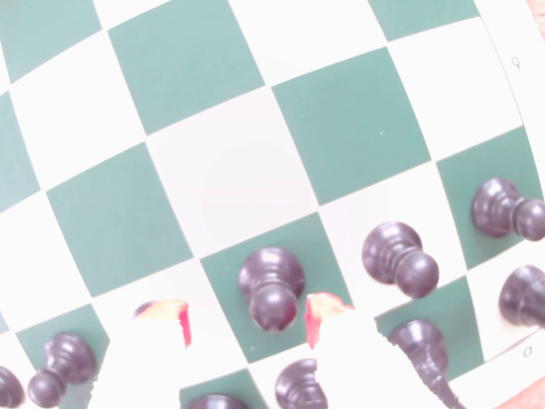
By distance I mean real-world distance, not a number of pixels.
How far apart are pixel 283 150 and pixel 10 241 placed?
0.091 metres

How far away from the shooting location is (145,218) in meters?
0.130

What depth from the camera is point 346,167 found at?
130mm

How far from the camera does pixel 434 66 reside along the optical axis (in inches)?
4.99

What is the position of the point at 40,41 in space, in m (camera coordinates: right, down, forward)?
(-0.072, -0.052, 0.121)

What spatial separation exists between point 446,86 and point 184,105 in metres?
0.077

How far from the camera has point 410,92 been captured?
5.02 inches

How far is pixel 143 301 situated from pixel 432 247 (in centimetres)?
8.8

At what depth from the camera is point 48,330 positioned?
133mm

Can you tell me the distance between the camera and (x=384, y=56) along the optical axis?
12.6 cm

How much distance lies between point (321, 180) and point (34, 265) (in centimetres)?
9.3

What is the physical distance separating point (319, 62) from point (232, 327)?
81 mm

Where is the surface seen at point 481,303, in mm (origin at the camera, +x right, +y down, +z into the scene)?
(69, 32, 137)

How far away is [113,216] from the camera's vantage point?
5.09 inches

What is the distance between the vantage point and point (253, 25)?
0.124m

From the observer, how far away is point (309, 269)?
0.437 feet

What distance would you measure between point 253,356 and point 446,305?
63mm

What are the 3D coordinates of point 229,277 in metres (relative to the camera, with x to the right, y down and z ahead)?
(-0.012, 0.021, 0.133)
